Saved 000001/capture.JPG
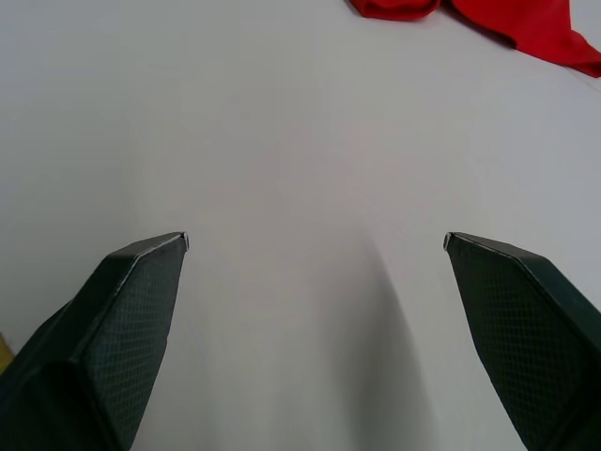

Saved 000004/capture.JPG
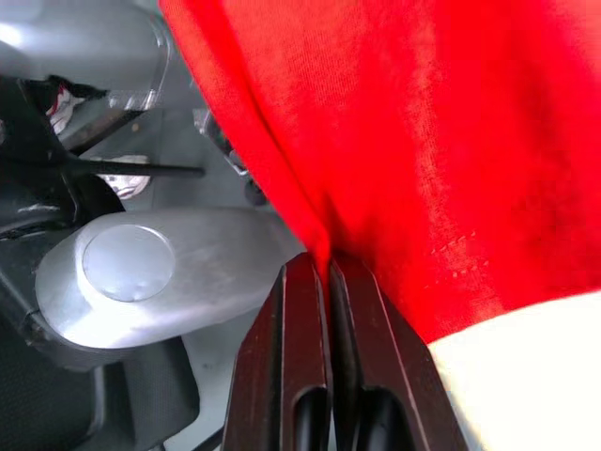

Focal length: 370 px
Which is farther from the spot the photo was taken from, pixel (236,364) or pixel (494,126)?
pixel (494,126)
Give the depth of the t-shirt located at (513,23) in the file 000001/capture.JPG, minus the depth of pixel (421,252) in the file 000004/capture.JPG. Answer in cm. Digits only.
18.7
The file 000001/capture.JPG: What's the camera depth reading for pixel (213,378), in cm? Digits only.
9.1
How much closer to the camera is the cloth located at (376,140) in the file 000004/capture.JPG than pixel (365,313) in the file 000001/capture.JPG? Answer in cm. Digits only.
2.1
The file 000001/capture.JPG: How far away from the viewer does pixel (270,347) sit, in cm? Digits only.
10.0
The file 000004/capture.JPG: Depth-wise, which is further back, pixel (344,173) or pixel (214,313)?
pixel (214,313)
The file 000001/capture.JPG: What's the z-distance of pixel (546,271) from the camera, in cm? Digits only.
6.5
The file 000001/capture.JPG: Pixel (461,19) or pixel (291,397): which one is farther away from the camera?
pixel (461,19)
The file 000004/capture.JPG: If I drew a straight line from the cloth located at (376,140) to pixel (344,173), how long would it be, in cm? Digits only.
1.1
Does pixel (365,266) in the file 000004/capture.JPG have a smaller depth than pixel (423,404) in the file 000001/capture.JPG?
yes
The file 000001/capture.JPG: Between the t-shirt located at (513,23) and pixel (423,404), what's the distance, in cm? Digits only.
29.7
